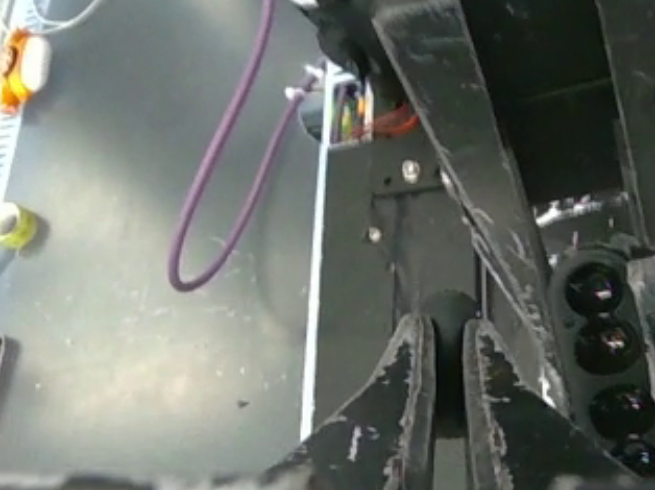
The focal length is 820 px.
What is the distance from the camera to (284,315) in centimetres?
61.9

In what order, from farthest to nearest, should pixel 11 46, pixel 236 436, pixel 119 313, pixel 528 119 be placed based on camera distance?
pixel 11 46, pixel 119 313, pixel 236 436, pixel 528 119

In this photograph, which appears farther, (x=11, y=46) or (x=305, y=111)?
(x=11, y=46)

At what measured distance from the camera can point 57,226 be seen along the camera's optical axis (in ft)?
2.521

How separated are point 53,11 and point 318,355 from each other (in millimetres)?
518

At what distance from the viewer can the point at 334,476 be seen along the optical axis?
3.20 inches

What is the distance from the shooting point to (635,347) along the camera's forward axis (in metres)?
0.192

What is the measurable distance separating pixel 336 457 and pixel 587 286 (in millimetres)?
133

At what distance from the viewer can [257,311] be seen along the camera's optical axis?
632 mm

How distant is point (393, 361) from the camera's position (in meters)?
0.117

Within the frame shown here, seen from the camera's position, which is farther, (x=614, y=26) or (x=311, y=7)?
(x=311, y=7)

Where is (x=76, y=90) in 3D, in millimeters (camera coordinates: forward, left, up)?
(826, 237, 149)

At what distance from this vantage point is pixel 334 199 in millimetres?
631

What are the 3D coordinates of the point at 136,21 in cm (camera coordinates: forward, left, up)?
(82.3, 18.1, 21.6)

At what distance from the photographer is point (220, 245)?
2.206 feet

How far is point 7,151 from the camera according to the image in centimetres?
84.0

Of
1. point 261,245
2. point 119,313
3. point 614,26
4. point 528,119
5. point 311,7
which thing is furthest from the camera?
point 119,313

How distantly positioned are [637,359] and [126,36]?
721mm

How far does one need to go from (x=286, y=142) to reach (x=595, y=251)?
19.59 inches

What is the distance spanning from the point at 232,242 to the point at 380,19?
48.2cm

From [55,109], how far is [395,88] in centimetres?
37.8

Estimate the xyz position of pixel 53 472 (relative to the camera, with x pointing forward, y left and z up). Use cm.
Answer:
(66.9, 20.7, -17.4)

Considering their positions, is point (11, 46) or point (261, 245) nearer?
point (261, 245)
